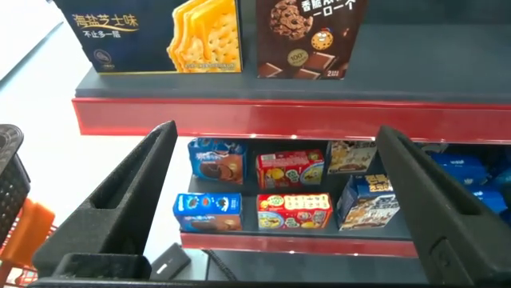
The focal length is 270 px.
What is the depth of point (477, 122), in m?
0.248
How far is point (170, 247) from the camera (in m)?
1.007
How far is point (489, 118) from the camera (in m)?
0.246
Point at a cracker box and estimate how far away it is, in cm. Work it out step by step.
Location: (286, 210)
Opposite edges: (258, 211), (331, 211)
Size in pixels = 331 - 258 = 73 px
Actual size ~ 14.6 cm
Depth = focal length * actual size / size in pixels = 270 * 14.6 / 73 = 54.0 cm
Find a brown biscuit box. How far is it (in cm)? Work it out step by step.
Location: (307, 28)
Opposite edges: (258, 40), (354, 40)
Size in pixels = 354 - 258 = 96 px
Actual size ~ 8.2 cm
Depth = focal length * actual size / size in pixels = 270 * 8.2 / 96 = 23.1 cm
